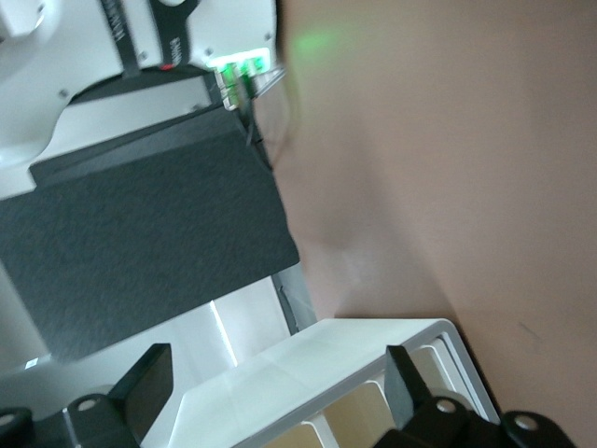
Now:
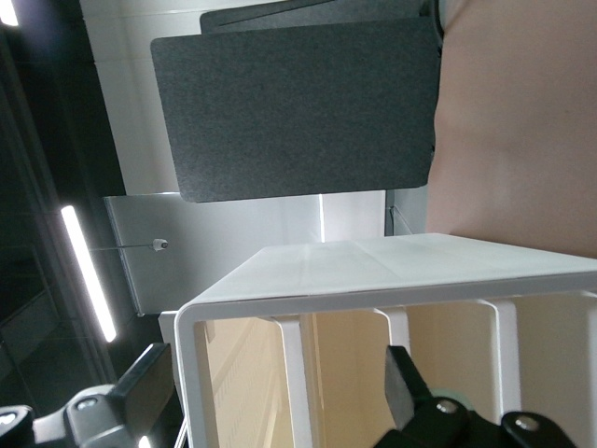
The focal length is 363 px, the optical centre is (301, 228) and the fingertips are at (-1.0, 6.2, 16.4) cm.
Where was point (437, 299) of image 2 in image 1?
[339, 395]
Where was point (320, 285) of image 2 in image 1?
[255, 422]
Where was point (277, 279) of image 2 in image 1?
[218, 432]
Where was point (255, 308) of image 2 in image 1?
out of view
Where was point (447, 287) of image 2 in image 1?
[341, 384]
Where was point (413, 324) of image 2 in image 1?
[332, 418]
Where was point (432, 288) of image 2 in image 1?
[333, 390]
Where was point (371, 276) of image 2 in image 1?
[289, 395]
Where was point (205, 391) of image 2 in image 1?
out of view
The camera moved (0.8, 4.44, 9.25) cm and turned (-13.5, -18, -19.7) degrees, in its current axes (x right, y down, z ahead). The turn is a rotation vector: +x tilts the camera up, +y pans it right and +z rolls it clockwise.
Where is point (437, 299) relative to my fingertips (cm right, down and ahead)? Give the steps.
In image 1: (339, 395)
Lens distortion: small
Corrected for the turn = (339, 395) rotated by (13.5, 18, 19.7) degrees = (407, 330)
Shift in y = 330 − 299 = 31 px
Pixels from centre = 330 − 228 = 102 px
Depth = (focal length × move down − pixels from centre × move ahead) ÷ shift = (363 × 4.44 − 102 × 9.25) ÷ 31 = (1611.72 − 943.5) ÷ 31 = 668.22 ÷ 31 = 21.6 cm
Right of the camera = (x − centre x) × depth ÷ focal length = (437 − 301) × 21.6 ÷ 363 = 8.1 cm
Down from the camera = (y − centre y) × depth ÷ focal length = (299 − 228) × 21.6 ÷ 363 = 4.2 cm
From the fingertips = (right, down, depth) − fingertips = (8.1, 4.2, 21.6) − (-1.0, 6.2, 16.4) = (9.1, -2.0, 5.2) cm
If I closed now, would that point be between the fingertips? no
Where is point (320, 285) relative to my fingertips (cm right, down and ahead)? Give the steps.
In image 1: (255, 422)
Lens distortion: small
Corrected for the turn = (255, 422) rotated by (13.5, 18, 19.7) degrees = (324, 317)
Shift in y = 317 − 285 = 32 px
Pixels from centre = 317 − 228 = 89 px
Depth = (focal length × move down − pixels from centre × move ahead) ÷ shift = (363 × 4.44 − 89 × 9.25) ÷ 32 = (1611.72 − 823.25) ÷ 32 = 788.47 ÷ 32 = 24.6 cm
Right of the camera = (x − centre x) × depth ÷ focal length = (320 − 301) × 24.6 ÷ 363 = 1.3 cm
Down from the camera = (y − centre y) × depth ÷ focal length = (285 − 228) × 24.6 ÷ 363 = 3.9 cm
From the fingertips = (right, down, depth) − fingertips = (1.3, 3.9, 24.6) − (-1.0, 6.2, 16.4) = (2.3, -2.3, 8.2) cm
If I closed now, would that point be between the fingertips? no
